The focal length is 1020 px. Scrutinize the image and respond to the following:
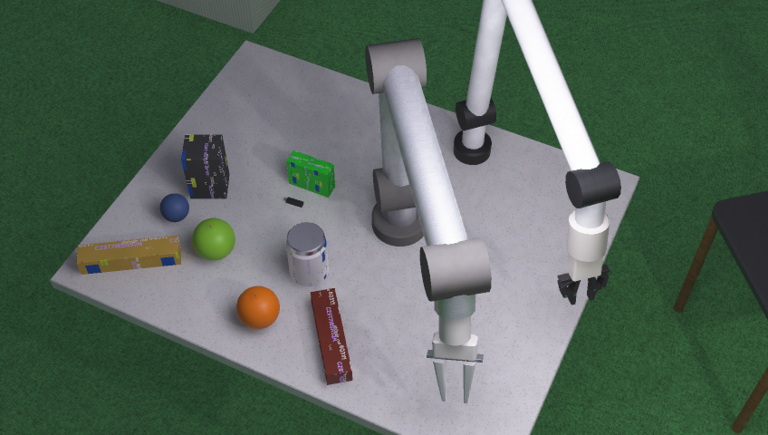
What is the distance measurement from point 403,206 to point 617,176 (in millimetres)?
478

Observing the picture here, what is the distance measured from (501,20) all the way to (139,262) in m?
0.804

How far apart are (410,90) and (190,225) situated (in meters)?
0.581

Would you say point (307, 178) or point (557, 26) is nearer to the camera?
point (307, 178)

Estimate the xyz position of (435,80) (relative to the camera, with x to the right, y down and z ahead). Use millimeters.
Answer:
(172, -462, 3452)

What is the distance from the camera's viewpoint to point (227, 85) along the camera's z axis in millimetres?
2244

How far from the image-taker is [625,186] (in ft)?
6.801

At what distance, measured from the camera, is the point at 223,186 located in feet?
6.626

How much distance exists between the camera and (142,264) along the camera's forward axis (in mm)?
1938

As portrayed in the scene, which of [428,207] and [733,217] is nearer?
[428,207]

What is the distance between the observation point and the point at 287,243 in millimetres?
1857

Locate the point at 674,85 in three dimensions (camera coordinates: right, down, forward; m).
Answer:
(0.974, -0.442, 3.437)

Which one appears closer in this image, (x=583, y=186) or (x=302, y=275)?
(x=583, y=186)

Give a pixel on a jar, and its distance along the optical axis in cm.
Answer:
(307, 254), 184.1 cm

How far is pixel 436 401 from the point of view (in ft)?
5.840

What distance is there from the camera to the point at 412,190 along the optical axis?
1609 mm

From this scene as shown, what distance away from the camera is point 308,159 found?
2021mm

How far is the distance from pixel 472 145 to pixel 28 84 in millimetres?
1955
